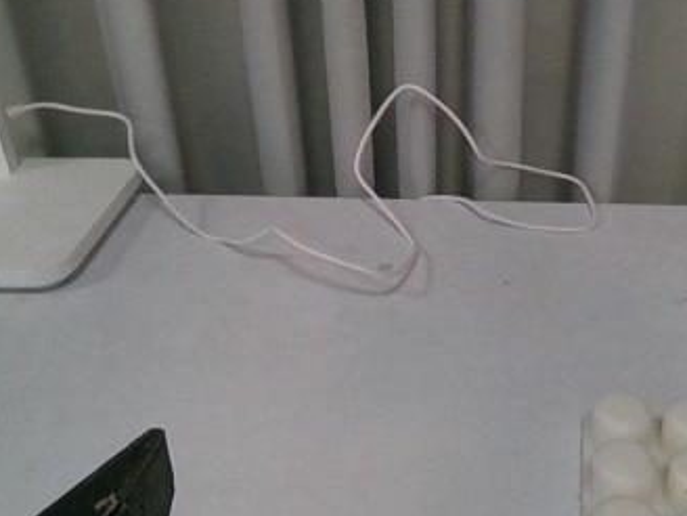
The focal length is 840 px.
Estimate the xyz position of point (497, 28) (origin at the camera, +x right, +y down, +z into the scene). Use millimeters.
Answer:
(102, -152, 545)

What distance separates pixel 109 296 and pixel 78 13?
0.788ft

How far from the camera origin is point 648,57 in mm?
555

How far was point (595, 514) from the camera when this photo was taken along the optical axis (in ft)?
1.07

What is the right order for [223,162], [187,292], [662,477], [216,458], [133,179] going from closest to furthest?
[662,477] < [216,458] < [187,292] < [133,179] < [223,162]

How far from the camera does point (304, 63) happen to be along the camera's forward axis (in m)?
0.62

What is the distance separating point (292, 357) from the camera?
0.45 metres

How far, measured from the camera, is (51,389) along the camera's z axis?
44.1cm

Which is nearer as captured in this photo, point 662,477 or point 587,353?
point 662,477

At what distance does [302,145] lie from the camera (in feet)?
2.12

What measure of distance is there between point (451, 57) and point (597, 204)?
145 mm

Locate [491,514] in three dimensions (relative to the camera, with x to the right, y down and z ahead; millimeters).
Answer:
(63, 109, 349)

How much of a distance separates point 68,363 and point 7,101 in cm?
25.4

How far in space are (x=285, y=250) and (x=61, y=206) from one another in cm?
15.8

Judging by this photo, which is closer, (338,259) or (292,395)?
(292,395)

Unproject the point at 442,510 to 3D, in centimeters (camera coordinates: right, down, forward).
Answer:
(4.3, 10.8, 35.2)

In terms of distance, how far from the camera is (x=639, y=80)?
56.2cm

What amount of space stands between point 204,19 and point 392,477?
1.265 feet

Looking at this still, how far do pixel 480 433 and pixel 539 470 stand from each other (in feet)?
0.12

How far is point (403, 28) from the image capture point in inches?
21.90

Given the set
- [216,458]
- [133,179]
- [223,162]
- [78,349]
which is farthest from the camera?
[223,162]

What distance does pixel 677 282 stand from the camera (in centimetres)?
48.5
